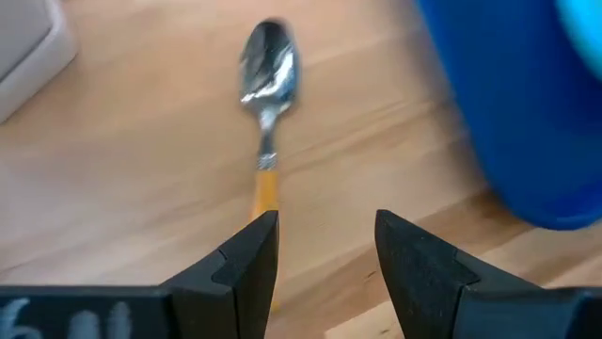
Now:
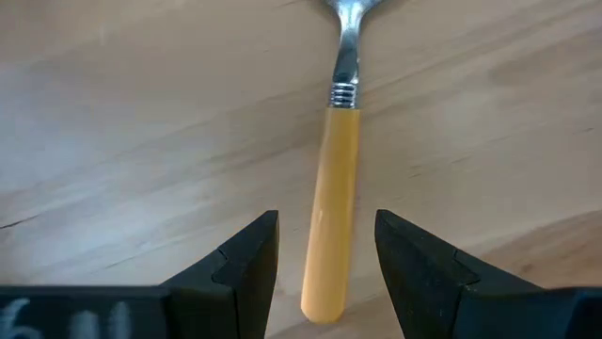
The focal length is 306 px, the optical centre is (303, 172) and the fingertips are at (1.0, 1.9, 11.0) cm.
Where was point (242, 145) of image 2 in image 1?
[197, 197]
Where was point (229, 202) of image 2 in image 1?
[187, 238]
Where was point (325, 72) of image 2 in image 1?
[251, 151]
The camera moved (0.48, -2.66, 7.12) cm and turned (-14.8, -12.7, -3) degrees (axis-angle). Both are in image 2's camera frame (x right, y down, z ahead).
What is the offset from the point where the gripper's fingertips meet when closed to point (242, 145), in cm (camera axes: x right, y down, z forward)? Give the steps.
In image 1: (197, 197)
Lens distortion: small
Corrected for the turn = (197, 197) rotated by (14.8, 12.7, 3) degrees = (269, 114)
Parallax in y = 114 - 145 = -31 px
Pixels from centre = 114 - 172 = -58 px
Depth = (focal length * move down - pixels from centre * move ahead) / parallax = (306 * (-2.66) - (-58) * 7.12) / (-31) = (-813.96 - (-412.96)) / (-31) = -401 / (-31) = 12.9 cm
Right of the camera = (x - centre x) * depth / focal length = (242 - 303) * 12.9 / 306 = -2.6 cm
Down from the camera = (y - centre y) * depth / focal length = (145 - 172) * 12.9 / 306 = -1.1 cm
Offset = (right, down, depth) - fingertips = (-2.6, -1.1, 12.9) - (1.0, 1.9, 11.0) = (-3.6, -3.0, 1.9) cm
If I closed now, would that point be between the fingertips? no
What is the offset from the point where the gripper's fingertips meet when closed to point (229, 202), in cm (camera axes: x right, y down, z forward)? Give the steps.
In image 1: (187, 238)
Lens distortion: small
Corrected for the turn = (187, 238) rotated by (14.8, 12.7, 3) degrees = (260, 152)
Parallax in y = 152 - 202 = -50 px
Pixels from centre = 152 - 172 = -20 px
Depth = (focal length * move down - pixels from centre * move ahead) / parallax = (306 * (-2.66) - (-20) * 7.12) / (-50) = (-813.96 - (-142.4)) / (-50) = -671.56 / (-50) = 13.4 cm
Right of the camera = (x - centre x) * depth / focal length = (229 - 303) * 13.4 / 306 = -3.2 cm
Down from the camera = (y - centre y) * depth / focal length = (202 - 172) * 13.4 / 306 = 1.3 cm
Offset = (right, down, depth) - fingertips = (-3.2, 1.3, 13.4) - (1.0, 1.9, 11.0) = (-4.2, -0.6, 2.4) cm
If I closed now, would that point be between the fingertips? no
